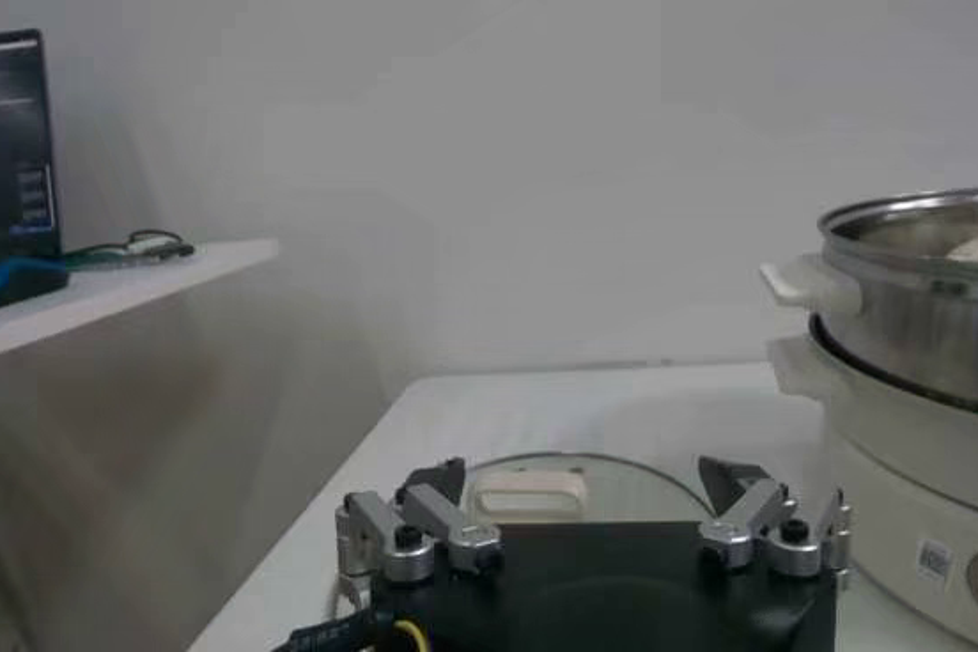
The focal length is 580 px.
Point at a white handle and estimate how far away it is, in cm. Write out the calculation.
Location: (805, 284)
Endpoints: (761, 279), (859, 286)
Span in pixels = √((859 - 761)² + (286 - 279)²) = 98 px
Actual span ≈ 6.0 cm
Distance from the camera = focal length × actual span / span in pixels = 580 × 6.0 / 98 = 35.5 cm
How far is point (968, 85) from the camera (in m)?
0.607
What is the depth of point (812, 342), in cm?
38.7
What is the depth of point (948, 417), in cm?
28.9
